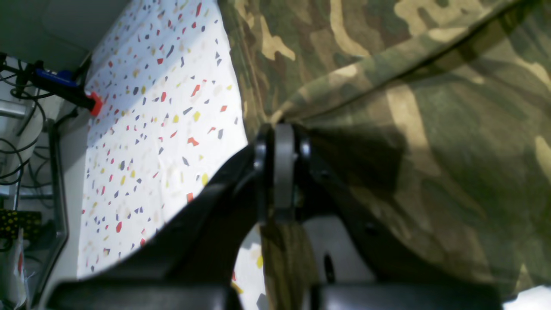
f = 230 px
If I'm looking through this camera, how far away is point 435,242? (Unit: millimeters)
114 millimeters
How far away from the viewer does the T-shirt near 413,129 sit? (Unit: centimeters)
12.6 centimeters
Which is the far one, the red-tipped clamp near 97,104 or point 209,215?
the red-tipped clamp near 97,104
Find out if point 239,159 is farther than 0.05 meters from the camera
yes
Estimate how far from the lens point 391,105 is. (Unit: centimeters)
13.4 centimeters
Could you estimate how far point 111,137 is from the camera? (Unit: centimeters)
38.4 centimeters
